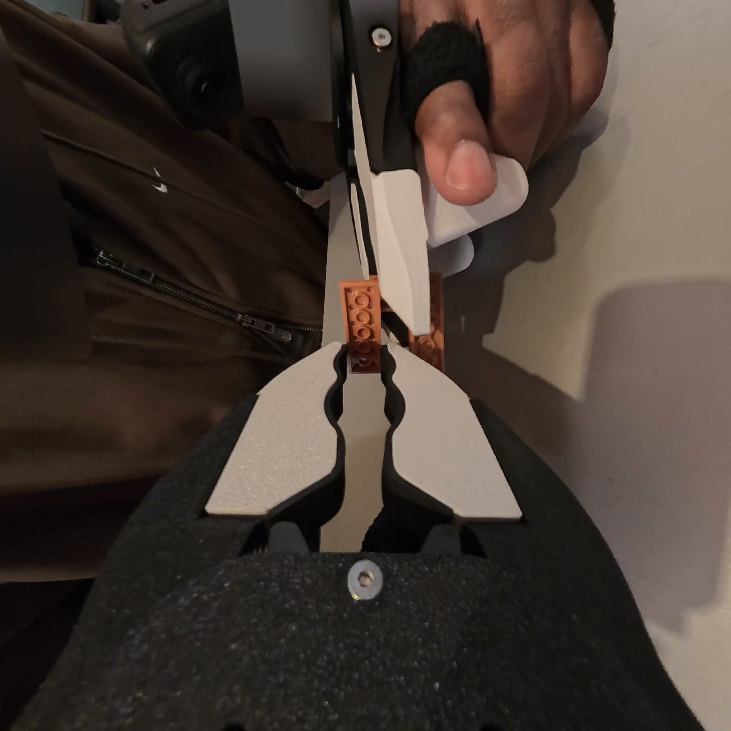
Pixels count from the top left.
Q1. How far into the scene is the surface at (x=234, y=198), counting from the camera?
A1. Approximately 27.4 cm.

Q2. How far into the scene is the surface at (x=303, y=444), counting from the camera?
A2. Approximately 7.9 cm.

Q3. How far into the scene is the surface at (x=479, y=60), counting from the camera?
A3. Approximately 9.8 cm.

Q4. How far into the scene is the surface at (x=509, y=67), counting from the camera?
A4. Approximately 10.2 cm.

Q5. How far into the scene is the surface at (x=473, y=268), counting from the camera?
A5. Approximately 19.2 cm.

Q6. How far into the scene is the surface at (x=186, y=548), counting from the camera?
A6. Approximately 5.7 cm.

